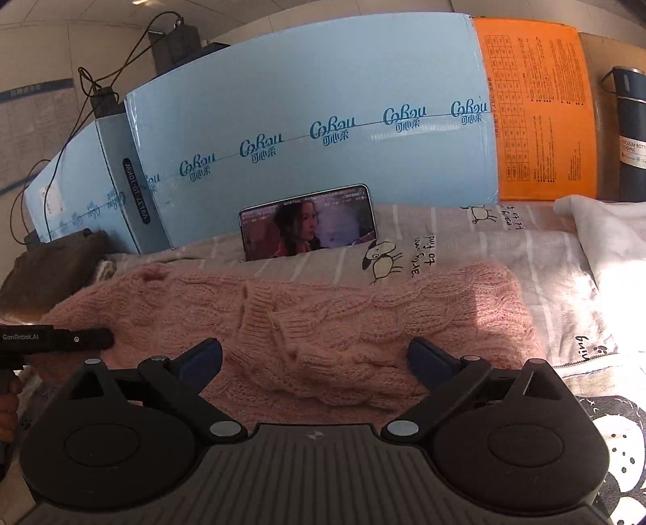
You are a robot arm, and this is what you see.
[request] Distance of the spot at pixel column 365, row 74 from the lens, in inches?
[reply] Approx. 11.6 inches.
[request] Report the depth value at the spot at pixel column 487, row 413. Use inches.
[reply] Approx. 2.2 inches.
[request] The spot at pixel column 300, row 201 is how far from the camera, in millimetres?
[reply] Approx. 362 millimetres.
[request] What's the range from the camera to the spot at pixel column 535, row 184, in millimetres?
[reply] Approx. 358 millimetres.
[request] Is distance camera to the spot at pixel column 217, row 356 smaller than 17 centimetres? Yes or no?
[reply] Yes.
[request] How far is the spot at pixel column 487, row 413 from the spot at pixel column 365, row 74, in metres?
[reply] Approx. 0.354 metres.
